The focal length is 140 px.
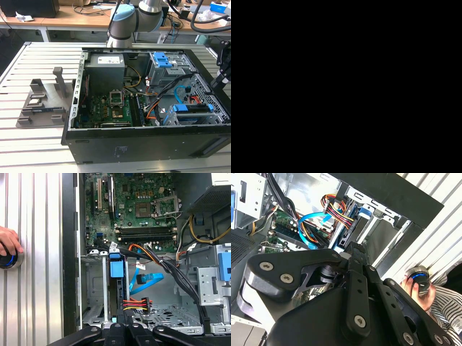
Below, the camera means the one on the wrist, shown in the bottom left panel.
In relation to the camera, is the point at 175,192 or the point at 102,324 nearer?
the point at 102,324

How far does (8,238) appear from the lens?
0.361 m

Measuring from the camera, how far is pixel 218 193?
27.5 centimetres

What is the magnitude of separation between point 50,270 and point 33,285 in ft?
0.203

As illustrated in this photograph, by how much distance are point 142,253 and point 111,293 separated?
0.459ft

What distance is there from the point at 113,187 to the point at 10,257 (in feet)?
1.046

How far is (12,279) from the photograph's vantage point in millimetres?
399

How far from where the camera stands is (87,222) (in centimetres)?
39.0

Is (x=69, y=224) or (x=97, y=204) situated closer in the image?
(x=69, y=224)

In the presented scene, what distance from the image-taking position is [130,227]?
1.272 ft

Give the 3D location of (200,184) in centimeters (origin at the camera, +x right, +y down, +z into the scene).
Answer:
(17.0, -15.2, 28.1)

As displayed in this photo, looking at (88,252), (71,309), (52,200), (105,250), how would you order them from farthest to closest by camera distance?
(52,200) → (88,252) → (105,250) → (71,309)

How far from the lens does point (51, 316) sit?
0.389 m

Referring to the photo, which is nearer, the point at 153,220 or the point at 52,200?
the point at 153,220

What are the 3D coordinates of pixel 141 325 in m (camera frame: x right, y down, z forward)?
(0.021, 0.052, 0.115)

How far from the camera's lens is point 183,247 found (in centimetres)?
38.8

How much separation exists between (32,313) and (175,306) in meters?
0.390

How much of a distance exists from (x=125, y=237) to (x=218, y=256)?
19.7 cm

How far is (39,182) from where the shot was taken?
0.425 meters

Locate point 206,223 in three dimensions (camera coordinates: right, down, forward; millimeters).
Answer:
(255, -104, 394)

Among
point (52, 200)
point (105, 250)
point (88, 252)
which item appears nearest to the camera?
point (105, 250)

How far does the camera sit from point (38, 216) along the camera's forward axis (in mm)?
415

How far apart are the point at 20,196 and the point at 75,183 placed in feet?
0.952
